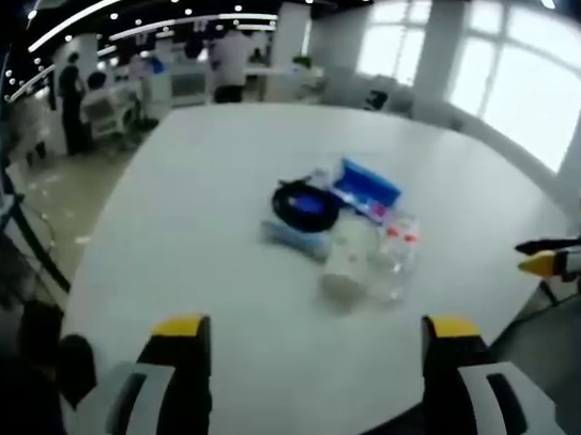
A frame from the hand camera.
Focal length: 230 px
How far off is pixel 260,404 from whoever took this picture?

15.9 centimetres

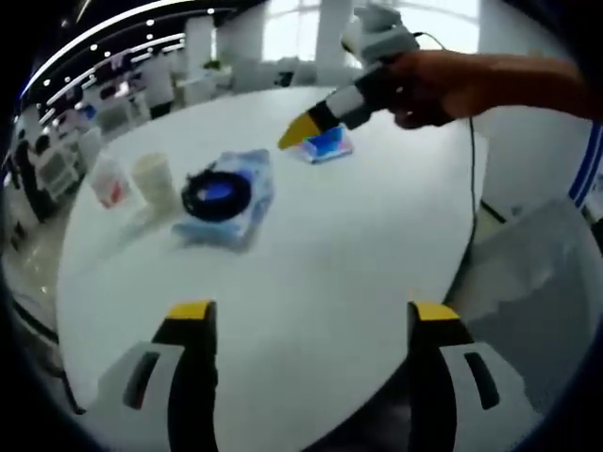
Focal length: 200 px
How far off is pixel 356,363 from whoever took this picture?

15.3 centimetres

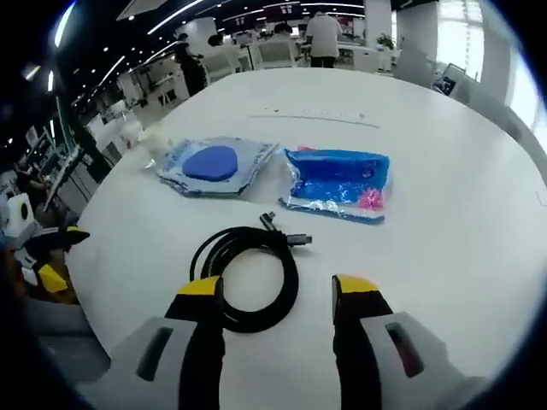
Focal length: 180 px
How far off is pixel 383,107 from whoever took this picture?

36.6 centimetres

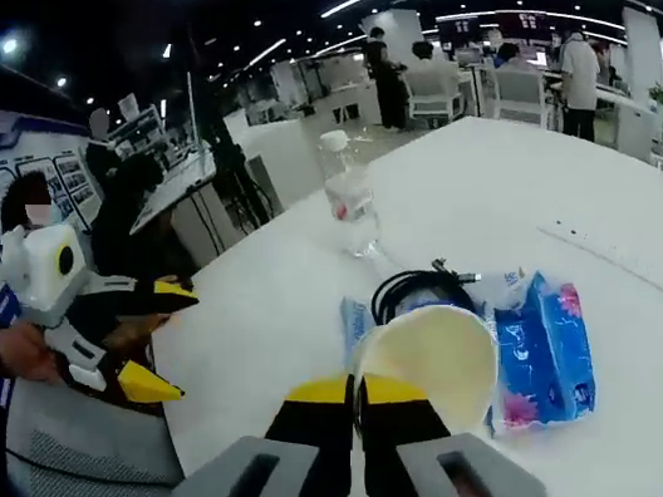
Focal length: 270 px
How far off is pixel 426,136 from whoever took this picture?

73.4 centimetres

